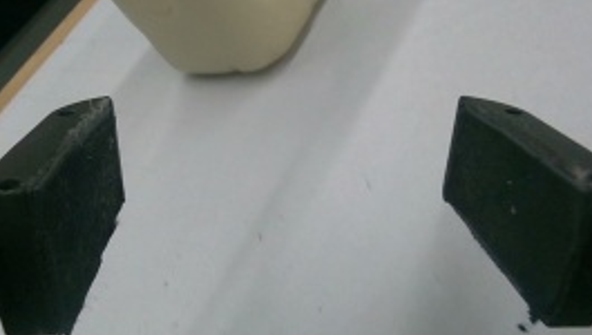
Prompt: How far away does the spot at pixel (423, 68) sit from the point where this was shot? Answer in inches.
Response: 7.5 in

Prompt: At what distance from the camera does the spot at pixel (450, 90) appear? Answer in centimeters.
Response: 17.9 cm

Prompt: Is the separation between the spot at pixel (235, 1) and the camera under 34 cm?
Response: Yes

